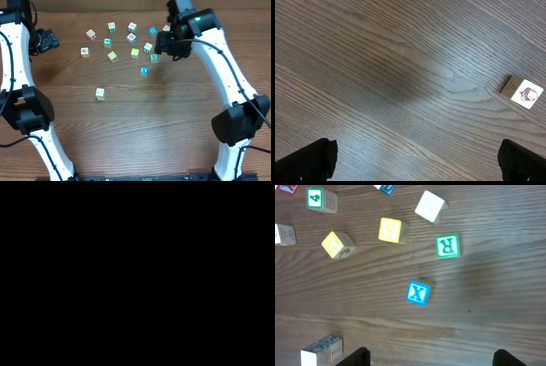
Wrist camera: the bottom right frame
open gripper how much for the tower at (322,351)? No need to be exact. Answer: 41 mm
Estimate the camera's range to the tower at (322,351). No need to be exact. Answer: 300 mm
